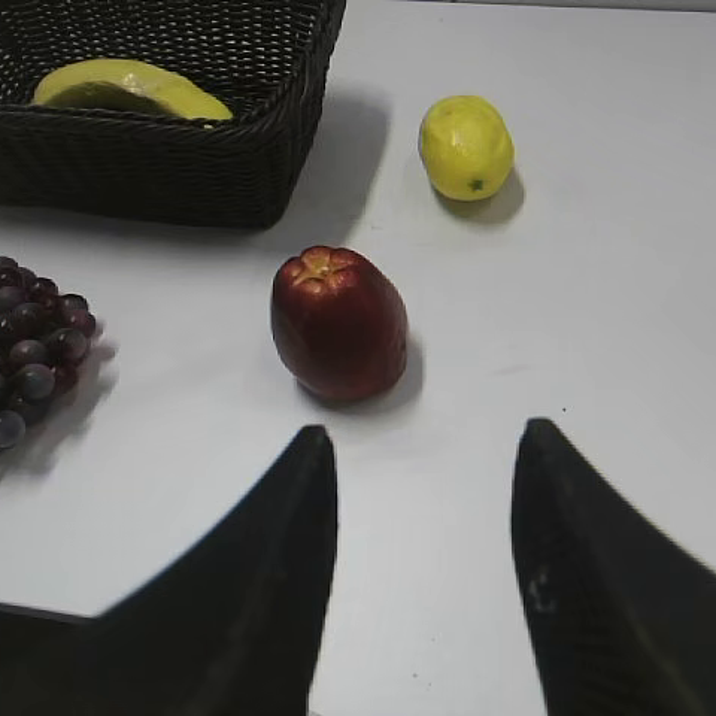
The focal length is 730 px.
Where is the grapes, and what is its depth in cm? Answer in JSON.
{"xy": [17, 352], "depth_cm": 41.3}
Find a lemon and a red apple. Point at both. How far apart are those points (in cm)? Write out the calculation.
Lemon: at (467, 145), depth ≈ 48.1 cm
Red apple: at (340, 322), depth ≈ 37.0 cm
Offset in the image plane ≈ 13.7 cm
Depth offset = 48.1 − 37.0 = 11.1 cm
Distance = √(offset in the image plane² + depth offset²) = √(13.7² + 11.1²) = 17.6 cm
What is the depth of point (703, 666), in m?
0.06
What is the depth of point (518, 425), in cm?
40.5
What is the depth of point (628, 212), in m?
0.50
